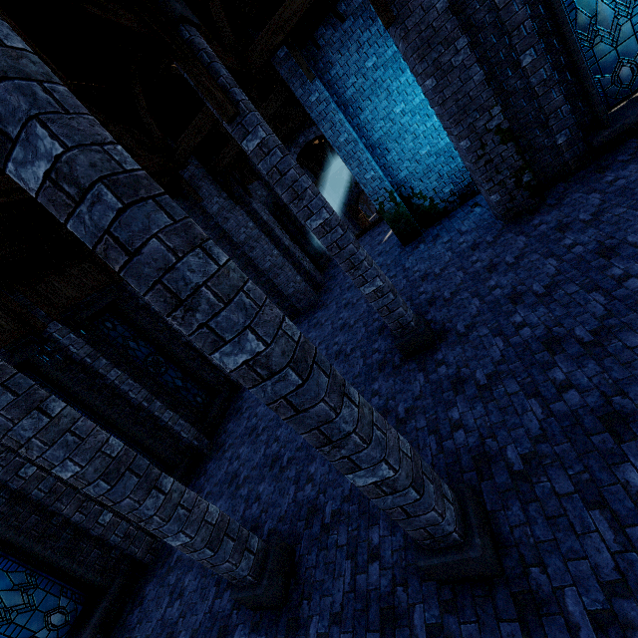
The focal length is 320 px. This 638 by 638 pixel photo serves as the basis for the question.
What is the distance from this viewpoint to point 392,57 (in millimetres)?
9633

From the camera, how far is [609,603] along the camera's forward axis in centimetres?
262

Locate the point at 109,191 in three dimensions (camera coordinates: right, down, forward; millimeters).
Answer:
(-1236, -749, 1879)

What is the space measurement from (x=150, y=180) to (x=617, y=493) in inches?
193

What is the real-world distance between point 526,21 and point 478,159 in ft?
8.59

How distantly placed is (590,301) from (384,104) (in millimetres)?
8785

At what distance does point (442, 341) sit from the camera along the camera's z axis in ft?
21.5

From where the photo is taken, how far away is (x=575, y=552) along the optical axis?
117 inches

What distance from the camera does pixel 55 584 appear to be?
21.6ft

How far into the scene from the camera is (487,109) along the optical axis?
23.5 feet

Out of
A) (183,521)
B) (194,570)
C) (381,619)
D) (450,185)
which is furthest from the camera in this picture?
(450,185)

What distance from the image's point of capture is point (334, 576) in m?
4.37

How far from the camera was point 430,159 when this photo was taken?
1085 cm

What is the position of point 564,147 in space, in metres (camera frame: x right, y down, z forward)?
(5.89, -4.12, 7.64)

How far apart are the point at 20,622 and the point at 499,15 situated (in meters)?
15.3

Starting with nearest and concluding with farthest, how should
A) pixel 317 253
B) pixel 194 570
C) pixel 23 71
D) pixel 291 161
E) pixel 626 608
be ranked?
pixel 23 71 → pixel 626 608 → pixel 291 161 → pixel 194 570 → pixel 317 253

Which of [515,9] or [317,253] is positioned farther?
[317,253]

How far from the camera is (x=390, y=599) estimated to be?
3.71m

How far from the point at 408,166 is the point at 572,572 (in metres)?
11.2

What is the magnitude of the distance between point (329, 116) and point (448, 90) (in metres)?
4.45

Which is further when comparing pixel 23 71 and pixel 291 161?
pixel 291 161

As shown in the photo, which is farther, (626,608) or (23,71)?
(626,608)

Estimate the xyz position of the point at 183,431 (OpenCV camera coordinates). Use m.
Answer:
(-4.19, 3.48, 9.89)
